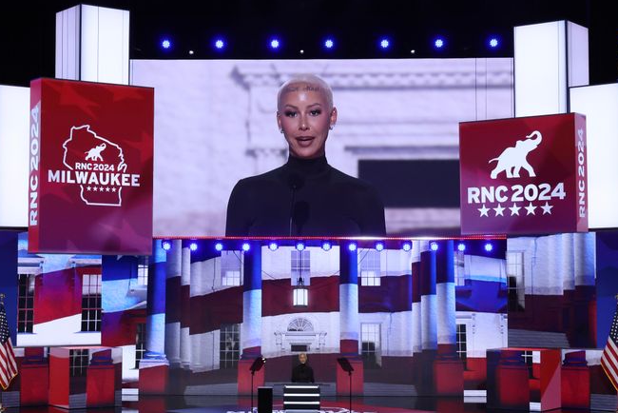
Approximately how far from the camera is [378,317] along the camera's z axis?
1126 inches

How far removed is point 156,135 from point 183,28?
8.35 feet

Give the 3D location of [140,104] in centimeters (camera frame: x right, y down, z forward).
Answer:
(-348, -211, 2581)

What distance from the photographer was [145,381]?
2827 centimetres

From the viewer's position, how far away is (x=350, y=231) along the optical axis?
28115 mm

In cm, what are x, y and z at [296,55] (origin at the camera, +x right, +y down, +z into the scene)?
(-29, -341, 2853)

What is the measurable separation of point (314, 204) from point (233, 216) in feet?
6.03

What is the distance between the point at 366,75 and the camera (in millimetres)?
28402

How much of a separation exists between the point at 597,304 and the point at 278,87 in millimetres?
8552

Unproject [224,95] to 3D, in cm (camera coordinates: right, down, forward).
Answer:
(-191, -250, 2839)

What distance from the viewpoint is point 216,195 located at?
28.2 meters

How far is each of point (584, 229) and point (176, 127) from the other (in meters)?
9.28

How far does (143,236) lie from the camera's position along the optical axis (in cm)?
2572

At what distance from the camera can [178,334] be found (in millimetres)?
28351

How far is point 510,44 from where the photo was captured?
92.7 ft

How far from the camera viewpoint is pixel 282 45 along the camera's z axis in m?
28.6

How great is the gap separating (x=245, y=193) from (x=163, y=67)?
3.42 metres

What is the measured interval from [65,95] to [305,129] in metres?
5.84
